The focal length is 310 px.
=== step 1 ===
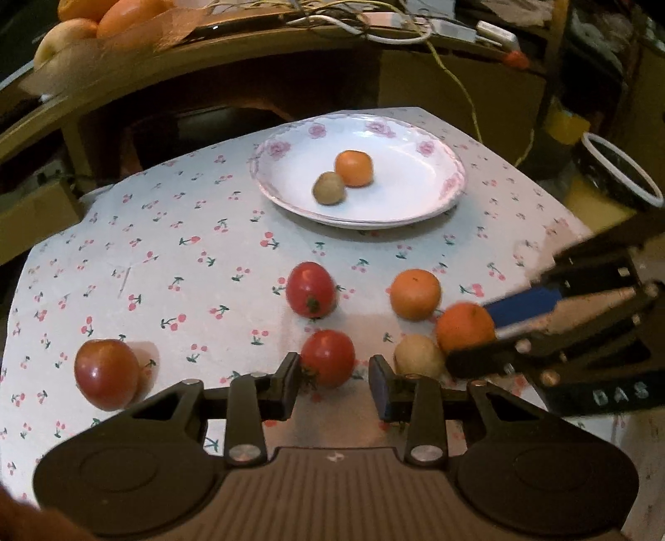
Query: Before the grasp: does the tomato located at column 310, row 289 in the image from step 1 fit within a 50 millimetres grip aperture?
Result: Yes
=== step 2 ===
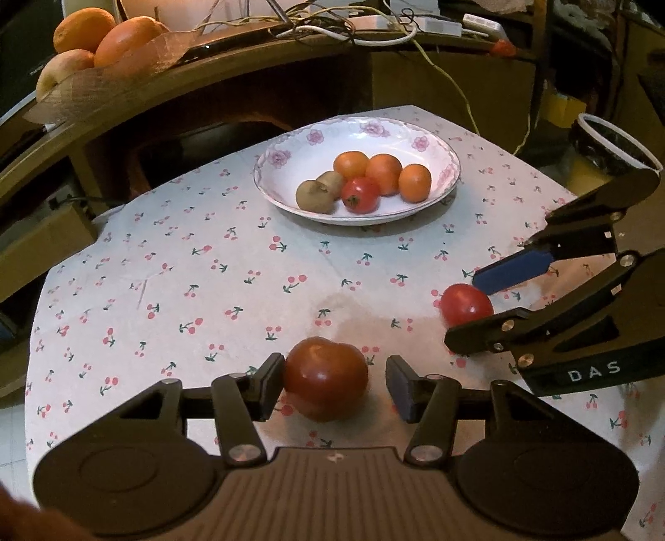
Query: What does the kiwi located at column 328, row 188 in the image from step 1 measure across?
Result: Roughly 23 millimetres
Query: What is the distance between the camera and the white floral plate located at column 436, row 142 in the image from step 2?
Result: Roughly 237 millimetres
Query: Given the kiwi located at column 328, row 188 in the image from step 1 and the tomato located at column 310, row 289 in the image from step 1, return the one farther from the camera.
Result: The kiwi
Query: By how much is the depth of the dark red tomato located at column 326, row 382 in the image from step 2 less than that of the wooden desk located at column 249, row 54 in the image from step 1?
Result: 116 millimetres
